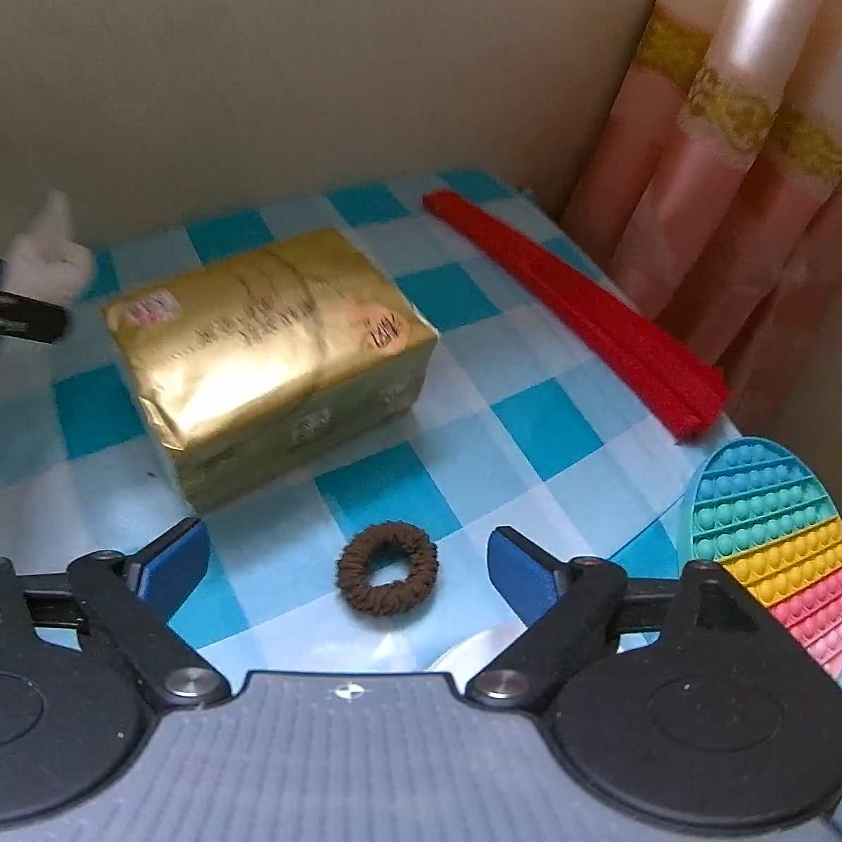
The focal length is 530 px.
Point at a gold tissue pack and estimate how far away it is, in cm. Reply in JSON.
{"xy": [273, 355], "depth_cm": 22.2}
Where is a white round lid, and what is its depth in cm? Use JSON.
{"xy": [474, 652], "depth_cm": 15.5}
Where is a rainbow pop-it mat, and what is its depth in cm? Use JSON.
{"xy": [778, 546], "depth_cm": 25.8}
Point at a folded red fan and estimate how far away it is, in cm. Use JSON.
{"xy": [580, 306], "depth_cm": 34.3}
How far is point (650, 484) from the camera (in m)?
0.285
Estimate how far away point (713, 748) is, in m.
0.037
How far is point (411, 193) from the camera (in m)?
0.415
